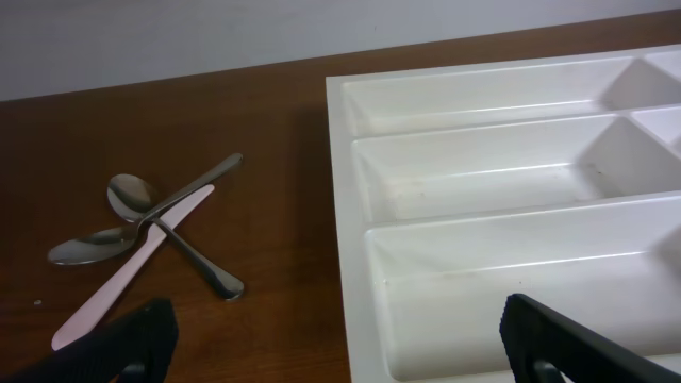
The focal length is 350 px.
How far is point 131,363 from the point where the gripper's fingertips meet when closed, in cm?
5.0

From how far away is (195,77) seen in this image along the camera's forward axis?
1.805 feet

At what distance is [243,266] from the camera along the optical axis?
0.896 feet

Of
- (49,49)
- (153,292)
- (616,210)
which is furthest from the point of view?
(49,49)

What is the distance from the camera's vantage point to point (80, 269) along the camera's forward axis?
28.4 cm

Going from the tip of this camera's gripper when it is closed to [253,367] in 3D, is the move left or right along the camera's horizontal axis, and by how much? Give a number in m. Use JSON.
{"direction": "left", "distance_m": 0.055}

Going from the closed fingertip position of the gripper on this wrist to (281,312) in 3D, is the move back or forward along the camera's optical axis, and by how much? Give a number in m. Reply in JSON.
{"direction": "forward", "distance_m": 0.147}

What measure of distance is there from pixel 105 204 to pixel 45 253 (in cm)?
6.4

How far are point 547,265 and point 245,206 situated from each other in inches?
10.01

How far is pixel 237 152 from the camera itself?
1.268ft

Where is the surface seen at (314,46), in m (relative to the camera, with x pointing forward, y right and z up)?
(0.556, -0.044, 0.236)

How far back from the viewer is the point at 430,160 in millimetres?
313

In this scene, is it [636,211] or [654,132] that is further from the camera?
[654,132]

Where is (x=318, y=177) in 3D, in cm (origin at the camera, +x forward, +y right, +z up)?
(34.4, -2.3, 1.5)

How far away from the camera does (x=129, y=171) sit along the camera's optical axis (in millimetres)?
377

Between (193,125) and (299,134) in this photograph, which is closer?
(299,134)

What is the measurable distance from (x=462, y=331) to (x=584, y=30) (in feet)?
1.897

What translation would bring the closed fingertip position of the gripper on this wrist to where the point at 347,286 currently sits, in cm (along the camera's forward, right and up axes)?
(10.5, 0.4, -2.1)

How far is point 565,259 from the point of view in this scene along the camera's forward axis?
252 millimetres

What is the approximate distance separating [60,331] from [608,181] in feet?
1.495

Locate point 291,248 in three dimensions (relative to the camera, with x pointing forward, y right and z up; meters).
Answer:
(0.282, -0.041, -0.046)

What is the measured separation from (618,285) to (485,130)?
0.493 feet

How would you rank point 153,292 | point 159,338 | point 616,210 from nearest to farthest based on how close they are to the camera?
point 159,338 → point 616,210 → point 153,292

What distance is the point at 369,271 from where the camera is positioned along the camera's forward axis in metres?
0.208

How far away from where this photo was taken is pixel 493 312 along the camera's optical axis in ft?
0.759

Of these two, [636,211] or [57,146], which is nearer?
[636,211]

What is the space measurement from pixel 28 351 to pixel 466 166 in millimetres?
366
